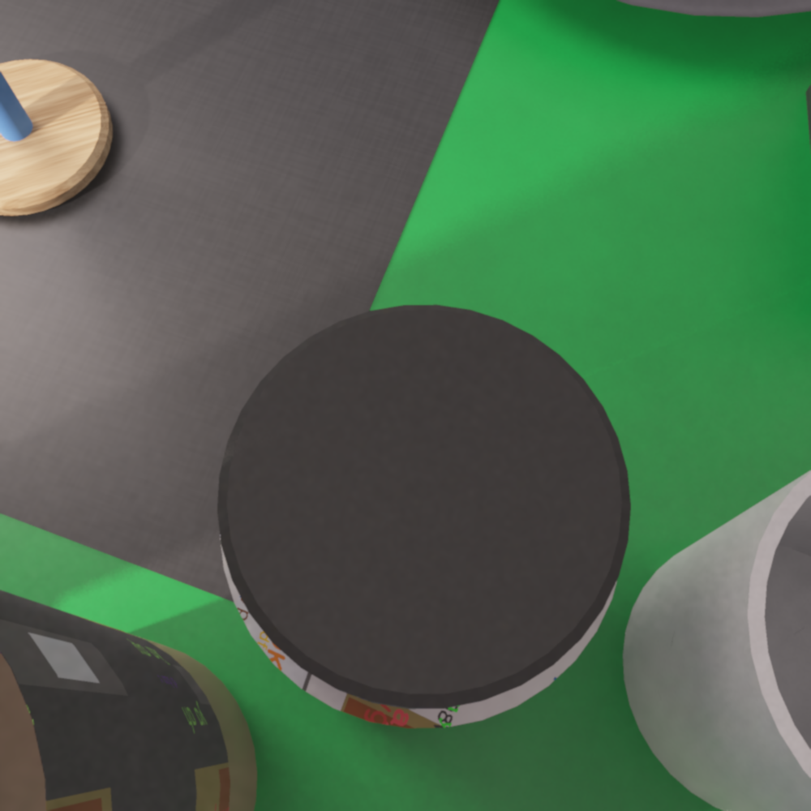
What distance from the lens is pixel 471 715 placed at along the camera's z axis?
0.510 ft

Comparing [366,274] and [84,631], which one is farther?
[366,274]

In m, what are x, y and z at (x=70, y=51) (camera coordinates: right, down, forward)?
(-0.120, -0.127, 0.319)

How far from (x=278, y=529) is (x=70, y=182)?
0.638 feet

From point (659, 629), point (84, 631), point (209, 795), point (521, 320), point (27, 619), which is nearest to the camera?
point (27, 619)

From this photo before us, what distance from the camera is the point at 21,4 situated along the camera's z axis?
326 millimetres

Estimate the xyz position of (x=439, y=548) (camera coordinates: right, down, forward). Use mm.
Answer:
(6, 23, 146)

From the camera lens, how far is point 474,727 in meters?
0.24

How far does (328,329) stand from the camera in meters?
0.16

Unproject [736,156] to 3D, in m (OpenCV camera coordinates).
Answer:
(0.113, -0.085, 0.306)

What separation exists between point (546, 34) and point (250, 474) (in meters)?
0.24

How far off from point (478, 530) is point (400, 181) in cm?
18.2

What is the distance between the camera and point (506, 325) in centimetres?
16.1

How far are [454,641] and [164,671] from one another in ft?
0.24

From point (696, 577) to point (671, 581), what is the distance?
0.082ft

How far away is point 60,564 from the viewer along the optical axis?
0.26 metres

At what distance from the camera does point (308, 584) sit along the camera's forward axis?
144 millimetres

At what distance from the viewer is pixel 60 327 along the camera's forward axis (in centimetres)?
28.3

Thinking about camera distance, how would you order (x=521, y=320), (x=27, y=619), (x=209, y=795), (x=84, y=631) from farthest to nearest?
(x=521, y=320) → (x=209, y=795) → (x=84, y=631) → (x=27, y=619)

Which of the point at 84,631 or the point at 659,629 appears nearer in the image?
the point at 84,631

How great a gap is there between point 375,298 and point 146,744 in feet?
0.56

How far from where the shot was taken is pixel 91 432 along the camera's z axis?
0.27 m
